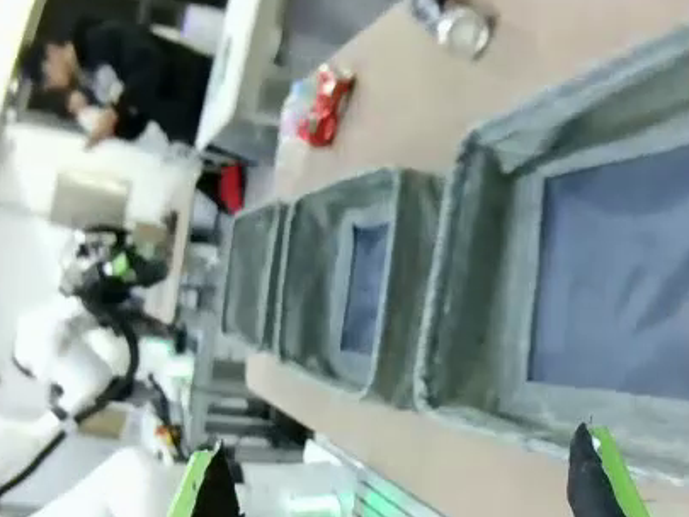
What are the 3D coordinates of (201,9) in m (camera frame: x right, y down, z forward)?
(-1.198, -2.067, 4.809)

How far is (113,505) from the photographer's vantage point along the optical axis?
2.911ft

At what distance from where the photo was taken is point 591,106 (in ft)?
1.18

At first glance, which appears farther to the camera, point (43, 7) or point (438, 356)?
point (43, 7)

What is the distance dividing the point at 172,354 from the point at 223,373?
1.009 ft

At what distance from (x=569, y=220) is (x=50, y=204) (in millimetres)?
5725

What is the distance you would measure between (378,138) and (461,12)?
0.25m

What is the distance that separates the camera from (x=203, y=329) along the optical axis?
7.964 ft

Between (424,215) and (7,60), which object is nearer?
(424,215)

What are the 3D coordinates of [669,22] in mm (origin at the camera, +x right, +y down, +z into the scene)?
(225, -169, 374)

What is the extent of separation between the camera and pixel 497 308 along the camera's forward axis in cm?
47.6

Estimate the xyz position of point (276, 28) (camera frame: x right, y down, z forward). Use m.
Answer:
(-0.237, -0.785, 2.022)

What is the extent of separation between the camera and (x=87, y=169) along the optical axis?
17.859ft

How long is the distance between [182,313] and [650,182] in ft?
7.61

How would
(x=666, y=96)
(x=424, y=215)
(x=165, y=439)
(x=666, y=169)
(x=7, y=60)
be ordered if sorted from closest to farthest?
(x=666, y=96) < (x=666, y=169) < (x=424, y=215) < (x=165, y=439) < (x=7, y=60)

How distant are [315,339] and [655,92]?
1.841 feet

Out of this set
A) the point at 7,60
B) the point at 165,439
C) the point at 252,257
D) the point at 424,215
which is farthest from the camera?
the point at 7,60

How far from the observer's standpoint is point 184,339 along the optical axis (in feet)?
8.98

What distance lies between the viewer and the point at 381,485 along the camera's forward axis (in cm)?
91.8

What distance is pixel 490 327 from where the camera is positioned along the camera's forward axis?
0.48 metres

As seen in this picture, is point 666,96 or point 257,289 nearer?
point 666,96

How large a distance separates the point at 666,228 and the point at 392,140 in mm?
453

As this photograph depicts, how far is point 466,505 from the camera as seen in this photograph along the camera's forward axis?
1.637 feet
